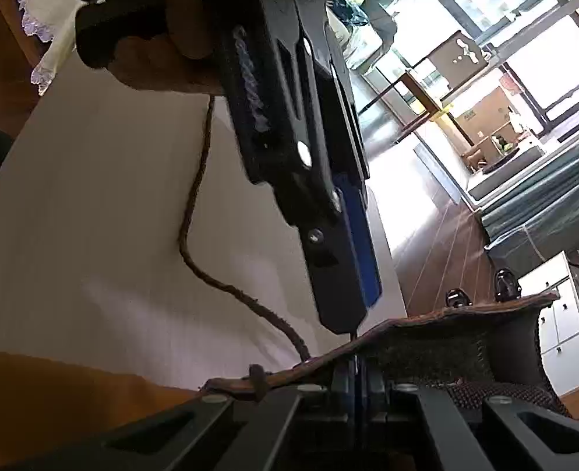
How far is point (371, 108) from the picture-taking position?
329.2 centimetres

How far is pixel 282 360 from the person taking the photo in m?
0.251

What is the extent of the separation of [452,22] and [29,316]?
3961mm

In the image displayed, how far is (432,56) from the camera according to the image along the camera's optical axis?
3035 millimetres

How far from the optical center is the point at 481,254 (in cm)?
310.8

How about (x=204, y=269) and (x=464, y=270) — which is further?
(x=464, y=270)

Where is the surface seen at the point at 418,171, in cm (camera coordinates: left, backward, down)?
(-95.4, -313.8, -48.8)

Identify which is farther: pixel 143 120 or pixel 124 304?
pixel 143 120

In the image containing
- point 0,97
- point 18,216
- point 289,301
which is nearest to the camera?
point 18,216

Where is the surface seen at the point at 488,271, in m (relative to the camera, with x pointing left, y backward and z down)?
(-1.463, -2.969, 0.258)

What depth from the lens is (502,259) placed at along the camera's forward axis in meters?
3.064

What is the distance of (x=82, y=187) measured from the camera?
0.221 metres

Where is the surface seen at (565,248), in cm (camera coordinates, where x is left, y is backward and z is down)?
(-204.7, -277.5, 6.4)

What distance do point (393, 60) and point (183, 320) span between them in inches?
148.75

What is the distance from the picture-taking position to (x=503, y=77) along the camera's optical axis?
168.97 inches

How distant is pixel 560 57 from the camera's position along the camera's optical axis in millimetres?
3882

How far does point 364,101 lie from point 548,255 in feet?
6.097

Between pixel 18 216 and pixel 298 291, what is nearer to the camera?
pixel 18 216

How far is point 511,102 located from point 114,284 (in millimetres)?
5135

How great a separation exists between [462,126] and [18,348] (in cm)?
522.5

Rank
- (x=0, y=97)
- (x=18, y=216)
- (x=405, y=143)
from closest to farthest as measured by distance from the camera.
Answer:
(x=18, y=216)
(x=0, y=97)
(x=405, y=143)

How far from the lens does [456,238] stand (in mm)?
2863

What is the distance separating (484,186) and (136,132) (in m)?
3.841
